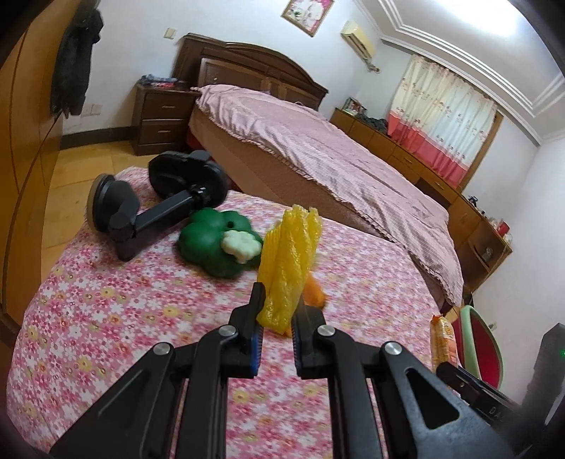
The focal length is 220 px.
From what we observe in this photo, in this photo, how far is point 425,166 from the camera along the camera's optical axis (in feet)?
7.850

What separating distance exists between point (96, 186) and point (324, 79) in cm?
315.7

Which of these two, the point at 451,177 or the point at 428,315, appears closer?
the point at 428,315

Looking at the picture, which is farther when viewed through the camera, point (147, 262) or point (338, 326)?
point (338, 326)

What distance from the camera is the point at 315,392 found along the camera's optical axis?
0.148 m

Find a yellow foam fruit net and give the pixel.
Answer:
(288, 265)

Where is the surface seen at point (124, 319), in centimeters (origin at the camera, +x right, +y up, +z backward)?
(-12.4, -6.9, -13.0)

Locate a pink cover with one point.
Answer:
[335,159]

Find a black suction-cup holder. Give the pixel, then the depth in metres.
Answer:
(165, 213), 0.188 metres

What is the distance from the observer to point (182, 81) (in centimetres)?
133.4

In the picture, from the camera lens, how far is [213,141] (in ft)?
4.006

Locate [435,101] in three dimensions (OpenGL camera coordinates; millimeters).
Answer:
(2321, 1970, -2153)

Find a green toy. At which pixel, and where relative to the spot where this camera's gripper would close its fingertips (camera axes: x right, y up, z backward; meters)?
(215, 243), offset (-0.061, 0.025, -0.072)

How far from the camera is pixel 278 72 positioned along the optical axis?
1859mm

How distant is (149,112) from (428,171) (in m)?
3.186

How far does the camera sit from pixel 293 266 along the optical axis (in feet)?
0.298

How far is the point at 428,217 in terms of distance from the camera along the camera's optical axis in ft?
3.400

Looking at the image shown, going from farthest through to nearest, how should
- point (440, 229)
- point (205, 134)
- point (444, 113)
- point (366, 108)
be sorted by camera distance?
point (366, 108) → point (444, 113) → point (205, 134) → point (440, 229)

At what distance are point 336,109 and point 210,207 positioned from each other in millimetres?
3538

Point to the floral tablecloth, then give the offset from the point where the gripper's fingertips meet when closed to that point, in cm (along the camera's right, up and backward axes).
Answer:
[123,317], offset (-12.5, -3.3, 0.0)

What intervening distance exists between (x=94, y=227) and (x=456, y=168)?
11.962 feet

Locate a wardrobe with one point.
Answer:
(25, 141)

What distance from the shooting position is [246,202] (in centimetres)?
32.7
